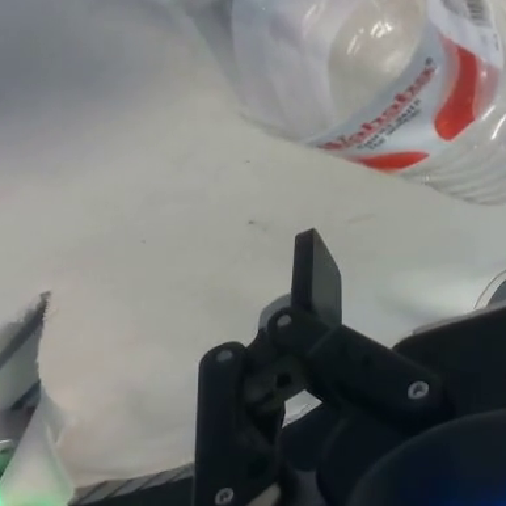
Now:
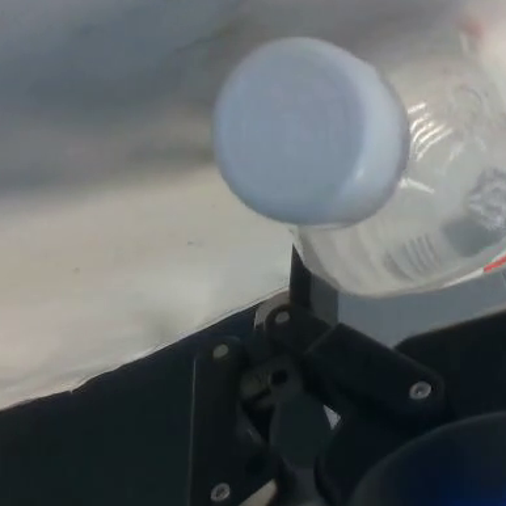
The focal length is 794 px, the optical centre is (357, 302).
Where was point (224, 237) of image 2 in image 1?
[287, 220]
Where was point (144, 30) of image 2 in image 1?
out of view
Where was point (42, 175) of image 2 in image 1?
[32, 77]
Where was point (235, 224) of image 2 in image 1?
[288, 199]
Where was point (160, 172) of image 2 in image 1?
[154, 93]
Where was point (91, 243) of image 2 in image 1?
[137, 198]
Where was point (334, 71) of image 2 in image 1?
out of view
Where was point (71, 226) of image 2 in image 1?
[102, 165]
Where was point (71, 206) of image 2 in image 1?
[85, 132]
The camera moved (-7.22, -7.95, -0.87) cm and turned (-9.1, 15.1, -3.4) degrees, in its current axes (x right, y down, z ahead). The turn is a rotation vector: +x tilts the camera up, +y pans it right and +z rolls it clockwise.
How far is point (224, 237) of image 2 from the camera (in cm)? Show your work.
Same point in image 1: (287, 220)
Lens distortion: small
Without the rotation = (287, 220) rotated by (9.1, -15.1, 3.4) degrees = (69, 68)
Parallax in y = 68 - 237 = -169 px
Pixels from centre = 68 - 302 = -234 px
Depth = (focal length * move down - pixels from centre * move ahead) / parallax = (794 * (-7.95) - (-234) * (-0.87)) / (-169) = (-6312.3 - 203.58) / (-169) = -6515.88 / (-169) = 38.6 cm
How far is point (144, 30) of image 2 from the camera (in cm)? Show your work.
Same point in image 1: out of view, so can't triangulate
Depth ~ 15.1 cm
